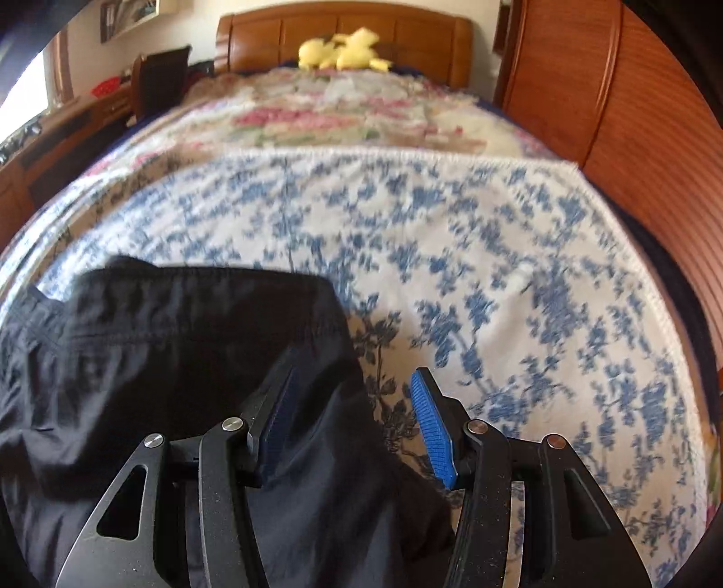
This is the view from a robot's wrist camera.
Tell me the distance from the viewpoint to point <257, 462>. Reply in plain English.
I'd estimate 6.2 cm.
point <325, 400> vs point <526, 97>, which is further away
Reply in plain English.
Point <526, 97> is the farther one.
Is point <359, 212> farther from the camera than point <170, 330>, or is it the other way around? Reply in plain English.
It's point <359, 212>.
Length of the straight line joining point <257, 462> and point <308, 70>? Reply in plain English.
Approximately 143.1 cm.
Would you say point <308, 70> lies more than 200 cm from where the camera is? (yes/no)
No.
